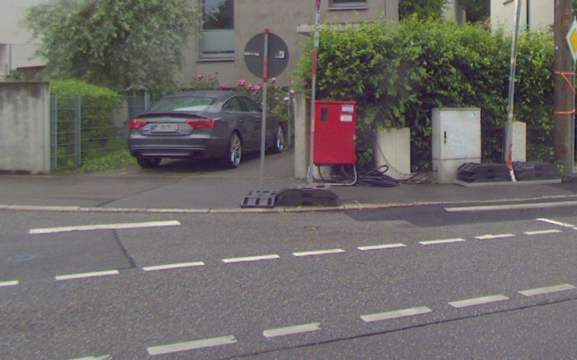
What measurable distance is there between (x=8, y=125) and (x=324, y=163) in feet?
17.9

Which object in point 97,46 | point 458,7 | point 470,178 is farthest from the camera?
point 458,7

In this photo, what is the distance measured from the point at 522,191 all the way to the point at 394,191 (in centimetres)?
221

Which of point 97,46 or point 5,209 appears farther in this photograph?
point 97,46

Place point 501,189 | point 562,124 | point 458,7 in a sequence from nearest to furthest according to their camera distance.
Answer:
point 501,189, point 562,124, point 458,7

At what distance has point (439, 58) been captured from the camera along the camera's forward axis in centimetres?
1139

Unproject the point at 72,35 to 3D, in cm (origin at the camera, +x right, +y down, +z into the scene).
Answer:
(-460, -304, 1539)

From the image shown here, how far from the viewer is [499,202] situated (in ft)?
29.8

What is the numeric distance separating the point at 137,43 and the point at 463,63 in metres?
7.30

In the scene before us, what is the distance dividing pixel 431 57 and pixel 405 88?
676 millimetres

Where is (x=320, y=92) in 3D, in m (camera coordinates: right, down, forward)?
(0.56, -1.43, 11.59)

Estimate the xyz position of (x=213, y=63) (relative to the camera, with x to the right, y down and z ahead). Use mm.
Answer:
(-2078, -3153, 19464)

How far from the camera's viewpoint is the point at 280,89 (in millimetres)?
17377

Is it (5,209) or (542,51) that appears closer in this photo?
(5,209)

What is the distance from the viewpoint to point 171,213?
847 centimetres

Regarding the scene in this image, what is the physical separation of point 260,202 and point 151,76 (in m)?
7.71

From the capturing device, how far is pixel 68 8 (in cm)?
1524

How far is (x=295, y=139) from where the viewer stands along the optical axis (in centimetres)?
1139

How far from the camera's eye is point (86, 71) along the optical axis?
15703 mm

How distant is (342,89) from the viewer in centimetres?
1155

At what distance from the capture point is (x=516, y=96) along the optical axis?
1212 centimetres

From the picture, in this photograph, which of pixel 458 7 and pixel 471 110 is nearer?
pixel 471 110

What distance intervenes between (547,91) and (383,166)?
3698 millimetres
